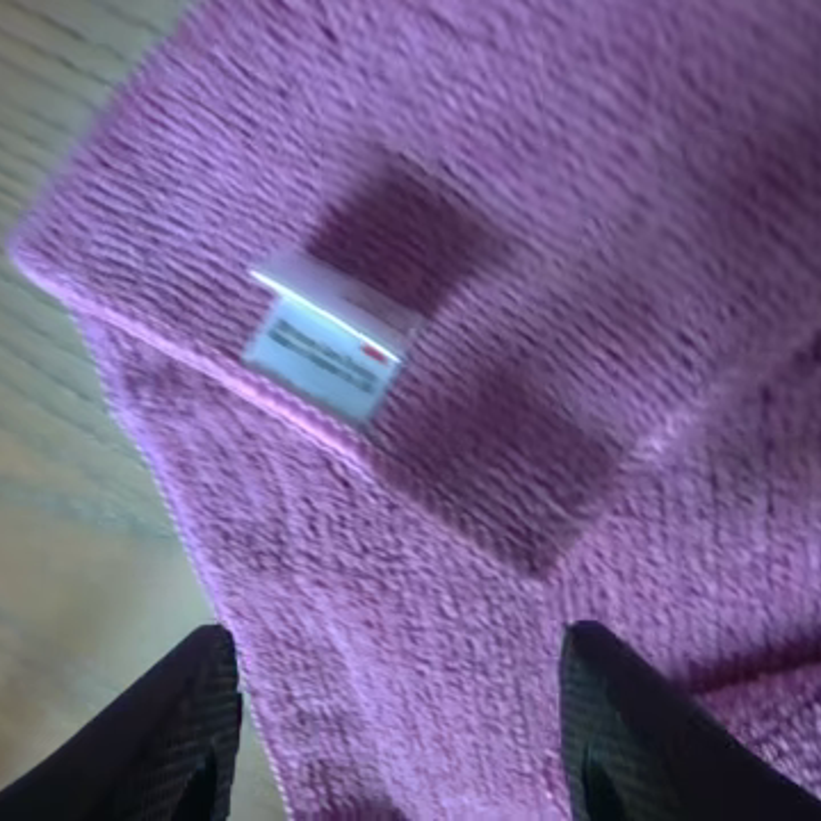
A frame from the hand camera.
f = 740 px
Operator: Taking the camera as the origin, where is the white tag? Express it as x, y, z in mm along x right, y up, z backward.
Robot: (-8, 10, -110)
